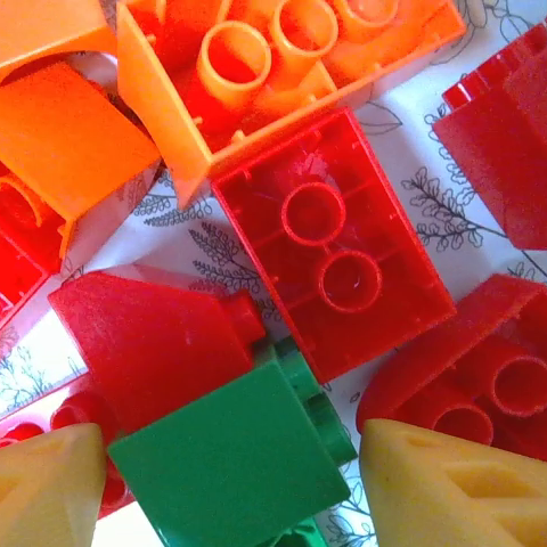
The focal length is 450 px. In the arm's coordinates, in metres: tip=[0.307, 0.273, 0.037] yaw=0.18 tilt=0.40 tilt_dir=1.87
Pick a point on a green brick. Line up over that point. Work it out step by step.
Green brick: pixel (236, 456)
Spot straight below the gripper: (233, 442)
Gap right in the picture ≈ 0.001 m
Gap up in the picture ≈ 0.001 m
Picture right, in the arm's axes = (cos(yaw), sin(yaw)) = (cos(0.18), sin(0.18)) = (0.984, 0.179)
Picture up, in the arm's axes = (-sin(yaw), cos(yaw)) = (-0.179, 0.984)
Move = gap right × picture right + gap up × picture up = 0.001 × (0.984, 0.179) + 0.001 × (-0.179, 0.984) = (0.001, 0.001) m
Goal = tip + move = (0.307, 0.273) + (0.001, 0.001) = (0.308, 0.274) m
Distance to move = √(0.001² + 0.001²) = 0.001 m
Lined up before the move (within 0.02 m)? 0.001 < 0.02, so yes
